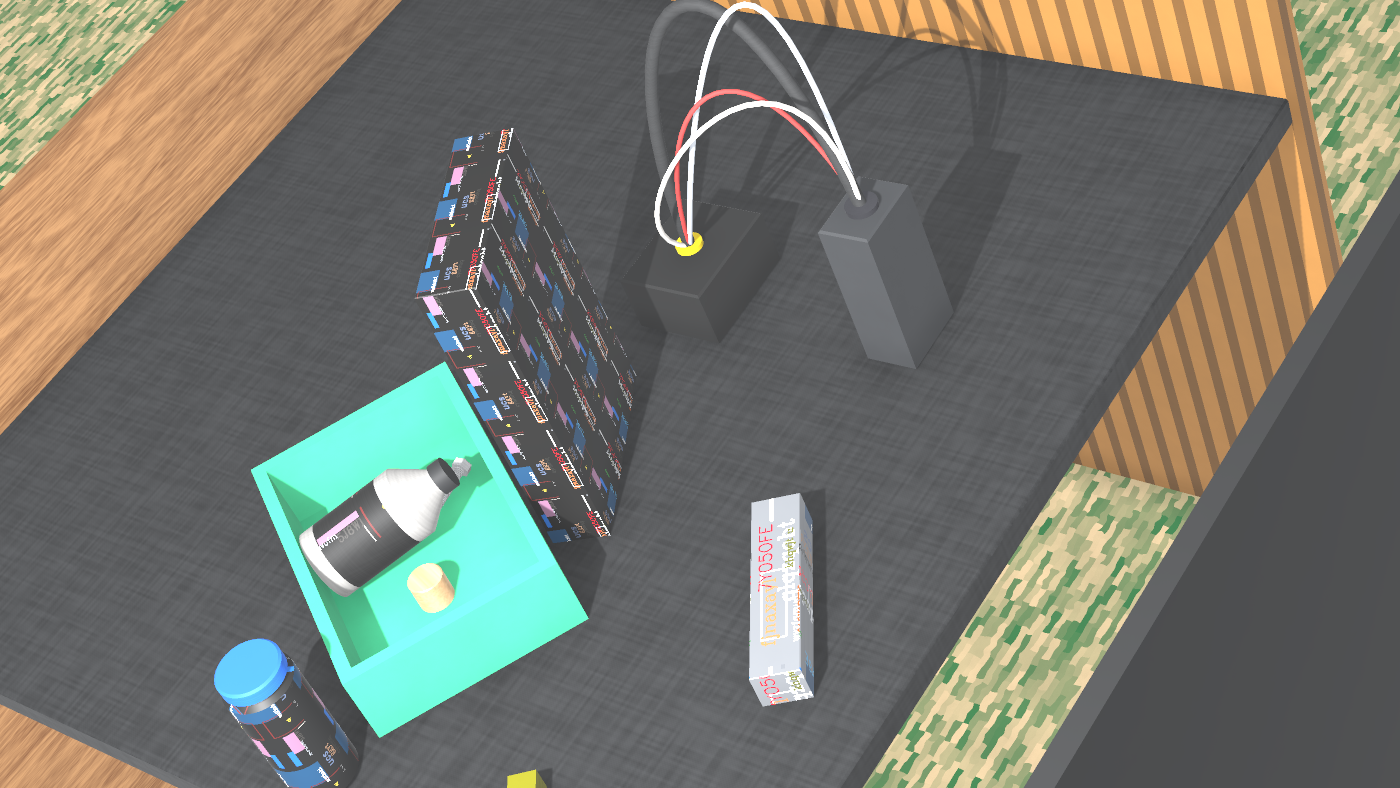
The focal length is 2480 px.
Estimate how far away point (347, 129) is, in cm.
269.0
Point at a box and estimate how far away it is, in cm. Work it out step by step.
Position in the image: (781, 600)
Edge pixels: (750, 599), (812, 599)
Apparent size = 812 - 750 = 62 px
Actual size ~ 5.0 cm
Depth = focal length * actual size / apparent size = 2480 * 5.0 / 62 = 200.0 cm
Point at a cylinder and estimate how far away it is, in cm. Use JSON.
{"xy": [431, 587], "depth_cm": 212.0}
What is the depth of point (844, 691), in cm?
194.1
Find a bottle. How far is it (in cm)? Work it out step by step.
Position in the image: (377, 525)
Edge pixels: (315, 571), (452, 469)
Apparent size = sqrt((452 - 315)**2 + (571 - 469)**2) = 171 px
Actual size ~ 14.8 cm
Depth = focal length * actual size / apparent size = 2480 * 14.8 / 171 = 214.6 cm
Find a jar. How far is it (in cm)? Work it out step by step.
Position in the image: (285, 717)
Edge pixels: (254, 743), (317, 697)
Apparent size = sqrt((317 - 254)**2 + (743 - 697)**2) = 78 px
Actual size ~ 6.1 cm
Depth = focal length * actual size / apparent size = 2480 * 6.1 / 78 = 193.9 cm
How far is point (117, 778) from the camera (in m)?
2.75
